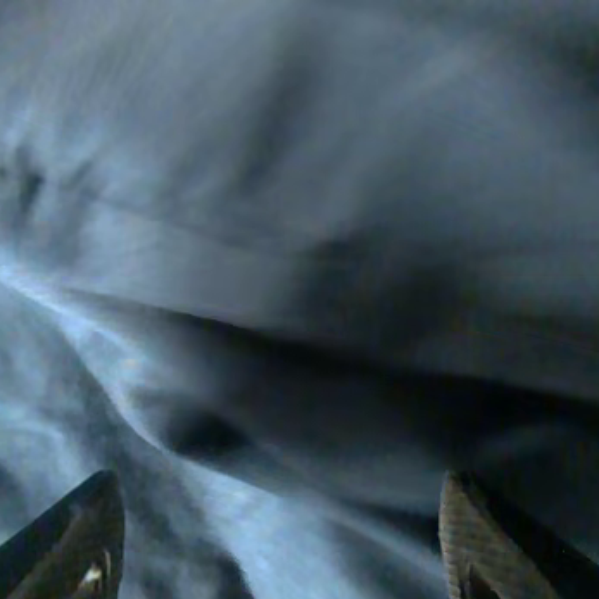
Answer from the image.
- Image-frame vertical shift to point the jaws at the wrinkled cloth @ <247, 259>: up
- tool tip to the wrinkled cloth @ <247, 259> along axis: 2in
